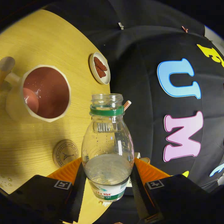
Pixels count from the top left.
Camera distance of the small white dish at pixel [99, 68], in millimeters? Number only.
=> 516
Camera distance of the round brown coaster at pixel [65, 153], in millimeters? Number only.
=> 234
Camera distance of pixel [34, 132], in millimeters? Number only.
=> 179
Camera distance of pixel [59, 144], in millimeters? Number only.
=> 229
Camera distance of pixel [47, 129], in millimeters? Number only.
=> 214
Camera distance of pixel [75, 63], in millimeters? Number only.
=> 364
